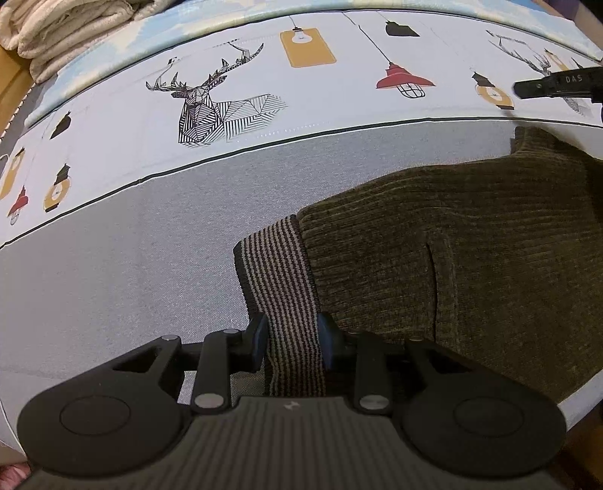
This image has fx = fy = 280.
Input: Work out how far the bed sheet at (150, 245) is from the camera's viewpoint. I need it in cm. Leave out the unit.
Output: 23.5
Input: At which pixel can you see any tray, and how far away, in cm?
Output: not in view
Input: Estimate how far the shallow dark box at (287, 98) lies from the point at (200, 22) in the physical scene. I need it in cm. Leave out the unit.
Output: can't see any shallow dark box
Input: At what distance from the camera does the point at (198, 273) appear, in cm? Leave out the unit.
Output: 22.0
